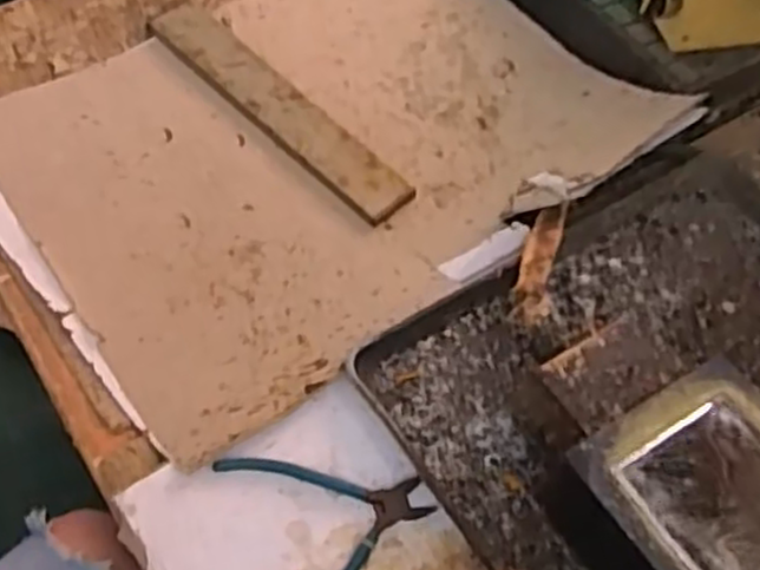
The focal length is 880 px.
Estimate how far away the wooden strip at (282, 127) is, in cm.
79.6
